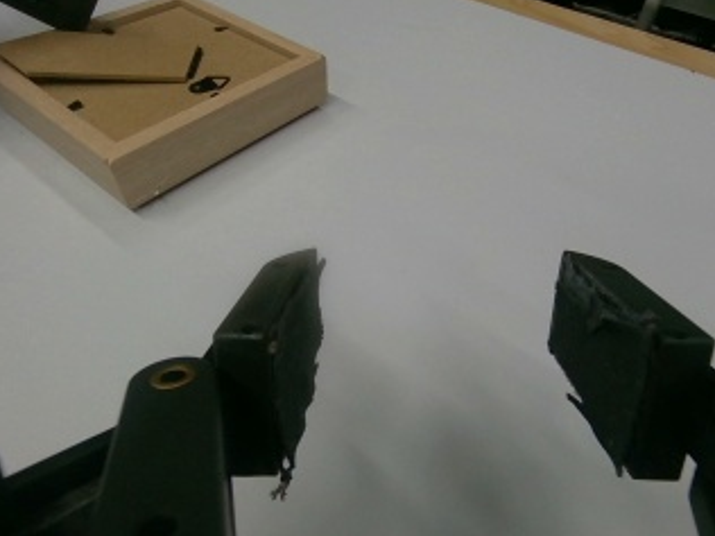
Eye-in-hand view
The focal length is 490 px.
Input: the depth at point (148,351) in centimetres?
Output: 17.2
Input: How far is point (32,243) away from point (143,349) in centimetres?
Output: 7.6
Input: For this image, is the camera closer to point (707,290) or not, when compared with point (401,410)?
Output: no
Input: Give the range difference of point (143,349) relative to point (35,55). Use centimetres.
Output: -7.1
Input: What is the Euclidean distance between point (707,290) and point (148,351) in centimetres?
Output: 21.6
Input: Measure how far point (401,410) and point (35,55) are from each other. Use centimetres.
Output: 24.0
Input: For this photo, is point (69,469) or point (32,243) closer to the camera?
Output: point (69,469)
